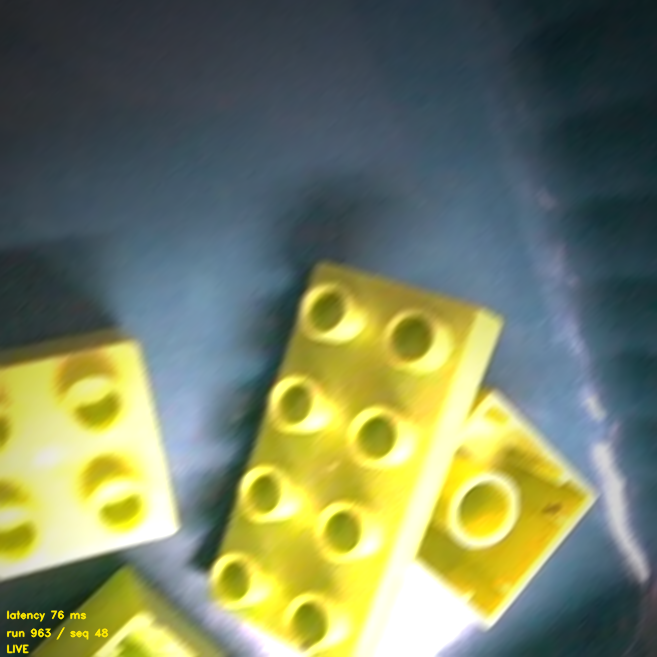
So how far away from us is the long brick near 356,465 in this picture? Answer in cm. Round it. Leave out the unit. 13
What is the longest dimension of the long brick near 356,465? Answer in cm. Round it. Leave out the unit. 6
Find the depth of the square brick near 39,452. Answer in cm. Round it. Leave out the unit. 12
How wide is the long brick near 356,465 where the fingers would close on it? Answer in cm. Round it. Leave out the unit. 3
